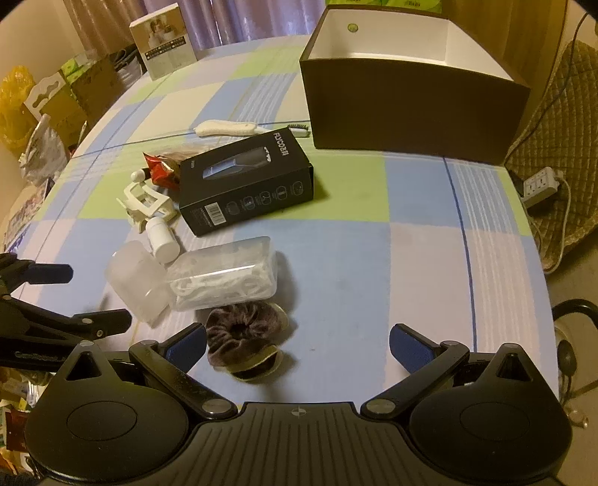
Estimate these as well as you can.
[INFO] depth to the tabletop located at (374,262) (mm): 236
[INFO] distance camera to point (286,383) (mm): 194
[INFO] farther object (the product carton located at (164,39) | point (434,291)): product carton located at (164,39)
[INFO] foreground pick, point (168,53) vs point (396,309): point (396,309)
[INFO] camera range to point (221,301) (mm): 198
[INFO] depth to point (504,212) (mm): 240
